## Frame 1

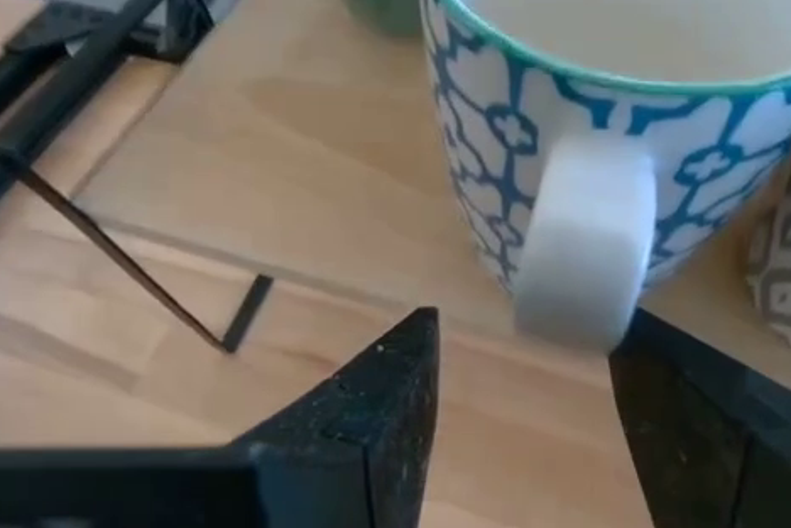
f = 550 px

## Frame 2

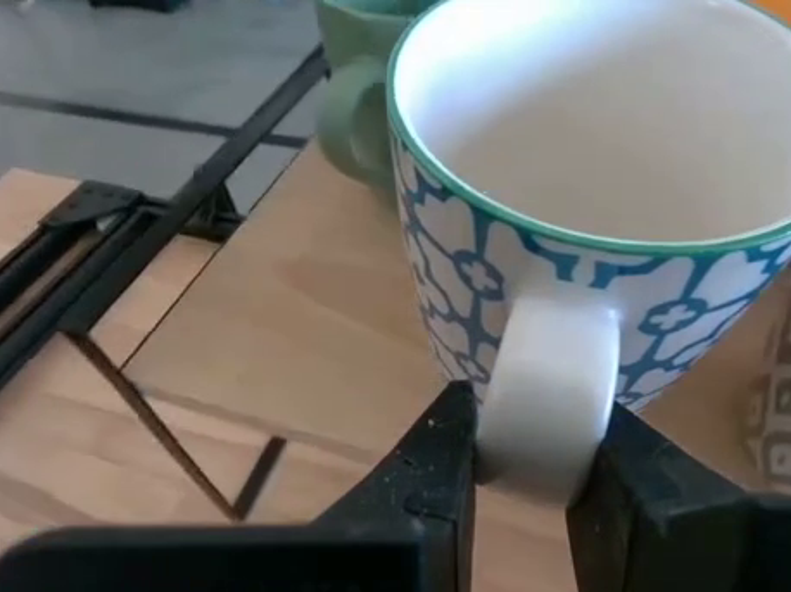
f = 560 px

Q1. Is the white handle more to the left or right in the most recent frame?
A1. right

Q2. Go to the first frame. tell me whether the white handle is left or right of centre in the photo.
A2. right

